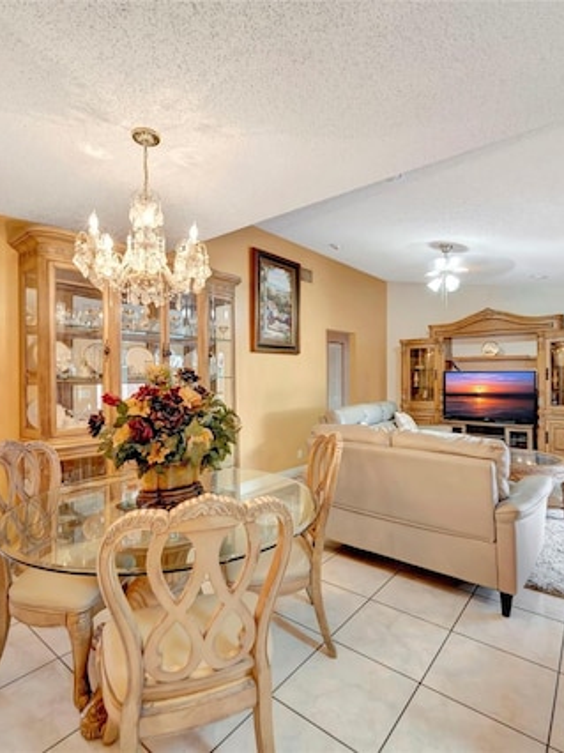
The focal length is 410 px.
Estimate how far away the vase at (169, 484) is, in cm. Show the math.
Opposite edges: (139, 488), (203, 486)
Real span ≈ 29.6 cm
Apparent span = √((203 − 139)² + (488 − 486)²) = 64 px
Distance = focal length × real span ÷ apparent span = 410 × 29.6 ÷ 64 = 189.6 cm
